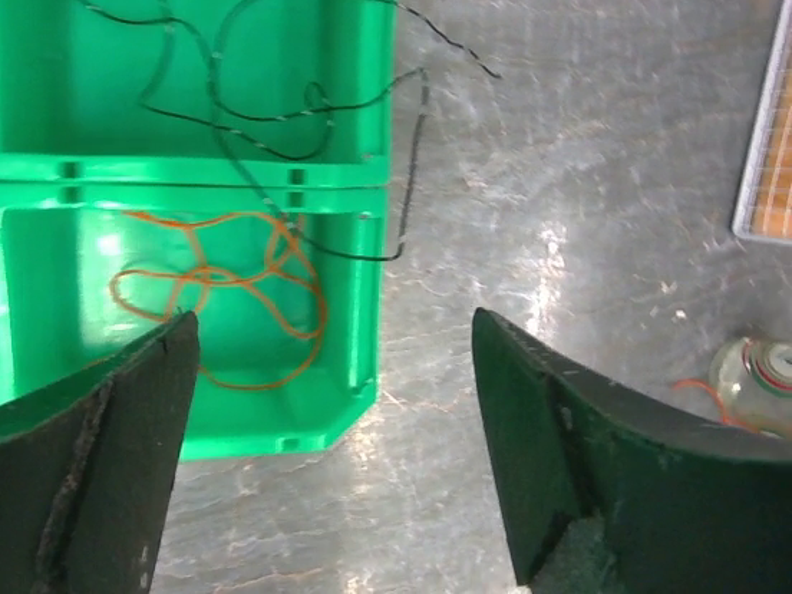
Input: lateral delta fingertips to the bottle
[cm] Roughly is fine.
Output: 28 cm to the right.
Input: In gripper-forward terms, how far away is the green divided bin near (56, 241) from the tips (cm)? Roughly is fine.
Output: 10 cm.
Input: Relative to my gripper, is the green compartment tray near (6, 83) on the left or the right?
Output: Left.
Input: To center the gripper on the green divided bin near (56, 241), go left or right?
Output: Left.
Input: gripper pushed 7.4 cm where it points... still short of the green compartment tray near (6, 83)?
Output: Yes.
